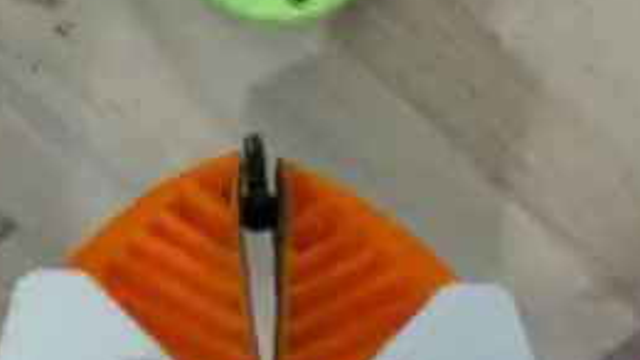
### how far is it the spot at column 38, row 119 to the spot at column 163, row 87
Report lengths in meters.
Roughly 0.06 m.

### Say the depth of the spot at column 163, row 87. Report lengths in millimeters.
Its depth is about 372 mm.

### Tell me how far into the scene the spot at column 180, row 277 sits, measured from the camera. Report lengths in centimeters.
Looks like 15 cm.

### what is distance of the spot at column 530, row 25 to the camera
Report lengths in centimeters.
Somewhere near 37 cm.

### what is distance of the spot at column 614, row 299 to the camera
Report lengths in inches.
Estimated at 16 in.

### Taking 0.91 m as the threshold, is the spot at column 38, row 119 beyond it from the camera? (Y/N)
N.

